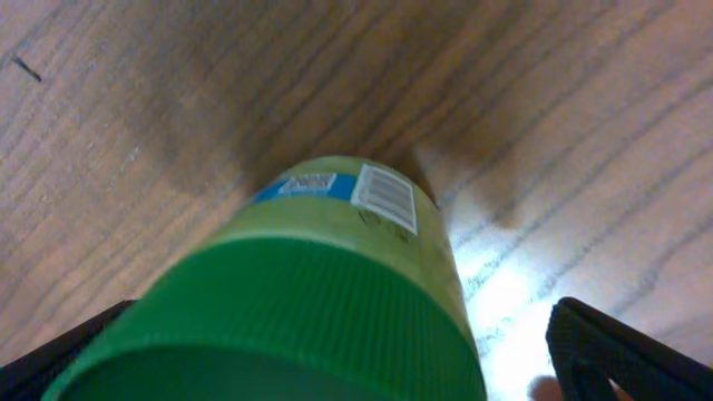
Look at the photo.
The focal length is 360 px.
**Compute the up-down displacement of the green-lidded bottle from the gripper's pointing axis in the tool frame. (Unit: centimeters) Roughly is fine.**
4 up

